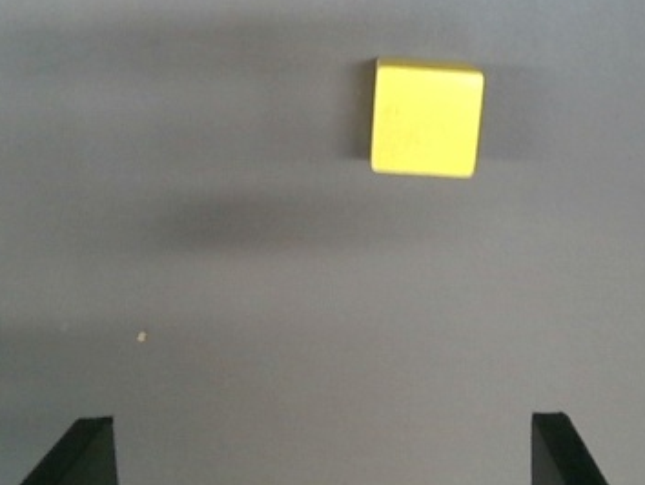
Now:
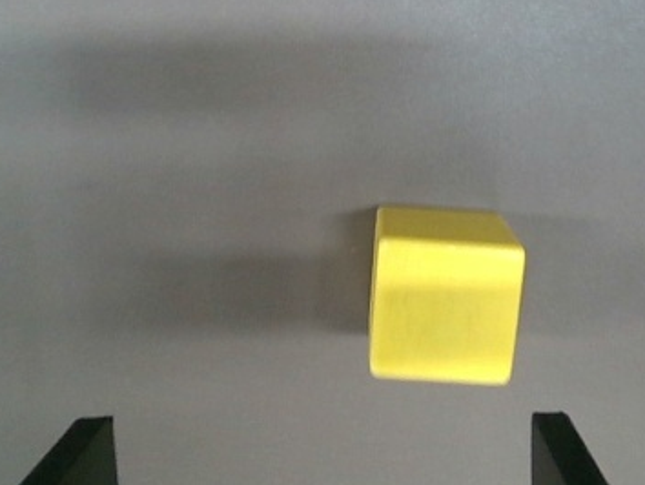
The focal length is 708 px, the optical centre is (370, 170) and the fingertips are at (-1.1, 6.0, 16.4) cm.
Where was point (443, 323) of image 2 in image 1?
[424, 129]
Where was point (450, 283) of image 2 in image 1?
[430, 98]
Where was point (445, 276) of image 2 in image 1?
[426, 93]
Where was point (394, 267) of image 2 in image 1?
[388, 86]
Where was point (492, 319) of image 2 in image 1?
[460, 126]
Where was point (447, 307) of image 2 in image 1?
[427, 116]
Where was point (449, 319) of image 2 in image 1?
[428, 126]
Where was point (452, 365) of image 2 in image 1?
[431, 162]
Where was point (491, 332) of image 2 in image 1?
[459, 136]
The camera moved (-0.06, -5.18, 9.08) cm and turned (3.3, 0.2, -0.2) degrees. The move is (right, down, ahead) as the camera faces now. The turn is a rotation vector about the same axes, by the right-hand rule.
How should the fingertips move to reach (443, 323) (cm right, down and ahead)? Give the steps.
Match in image 1: (424, 129)
Lens distortion: small
Corrected for the turn = (424, 129) rotated by (-3.3, -0.2, 0.2) degrees = (421, 170)
Shift in y = 170 − 323 = -153 px
Pixels from centre = 170 − 170 = 0 px
Depth = (focal length × move down − pixels from centre × move ahead) ÷ shift = (708 × (-5.18) − 0 × 9.08) ÷ (-153) = (-3667.44 − 0) ÷ (-153) = -3667.44 ÷ (-153) = 24.0 cm
Right of the camera = (x − centre x) × depth ÷ focal length = (443 − 370) × 24.0 ÷ 708 = 2.5 cm
Down from the camera = (y − centre y) × depth ÷ focal length = (323 − 170) × 24.0 ÷ 708 = 5.2 cm
From the fingertips = (right, down, depth) − fingertips = (2.5, 5.2, 24.0) − (-1.1, 6.0, 16.4) = (3.6, -0.8, 7.6) cm
Between the fingers? no
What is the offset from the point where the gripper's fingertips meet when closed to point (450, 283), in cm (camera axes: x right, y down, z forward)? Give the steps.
Match in image 1: (430, 98)
Lens distortion: small
Corrected for the turn = (430, 98) rotated by (-3.3, -0.2, 0.2) degrees = (427, 139)
Shift in y = 139 − 283 = -144 px
Pixels from centre = 139 − 170 = -31 px
Depth = (focal length × move down − pixels from centre × move ahead) ÷ shift = (708 × (-5.18) − (-31) × 9.08) ÷ (-144) = (-3667.44 − (-281.48)) ÷ (-144) = -3385.96 ÷ (-144) = 23.5 cm
Right of the camera = (x − centre x) × depth ÷ focal length = (450 − 370) × 23.5 ÷ 708 = 2.7 cm
Down from the camera = (y − centre y) × depth ÷ focal length = (283 − 170) × 23.5 ÷ 708 = 3.8 cm
From the fingertips = (right, down, depth) − fingertips = (2.7, 3.8, 23.5) − (-1.1, 6.0, 16.4) = (3.8, -2.2, 7.1) cm
Between the fingers? no
